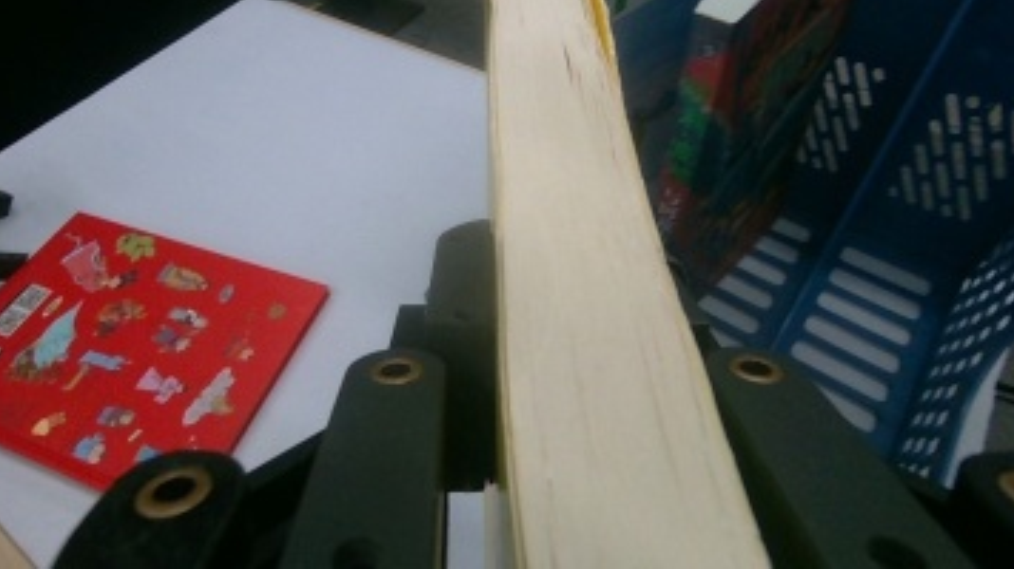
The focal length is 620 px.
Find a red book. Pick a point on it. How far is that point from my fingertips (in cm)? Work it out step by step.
Where the fingertips would meet: at (529, 264), depth ≈ 11.2 cm
Red book: at (115, 362), depth ≈ 42.1 cm
Forward = object depth - fingertip depth = 42.1 - 11.2 = 30.9 cm
Right of the fingertips ≈ -25.9 cm
Down from the fingertips ≈ 8.6 cm
Distance = √(forward² + right² + down²) = √(30.9² + (-25.9)² + 8.6²) = 41.2 cm
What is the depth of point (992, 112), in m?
0.34
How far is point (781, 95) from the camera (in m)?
0.33
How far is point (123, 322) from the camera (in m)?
0.44
